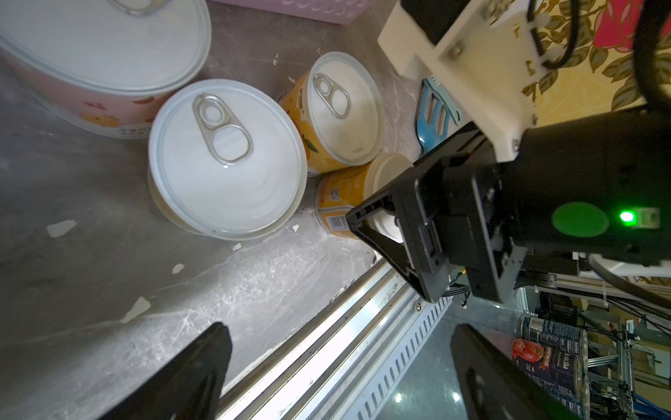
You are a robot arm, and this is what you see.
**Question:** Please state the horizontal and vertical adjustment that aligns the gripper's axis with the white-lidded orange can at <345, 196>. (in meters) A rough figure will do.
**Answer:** right 0.01m, then up 0.01m

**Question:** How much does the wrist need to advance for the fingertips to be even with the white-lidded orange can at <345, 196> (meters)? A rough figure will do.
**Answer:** approx. 0.11m

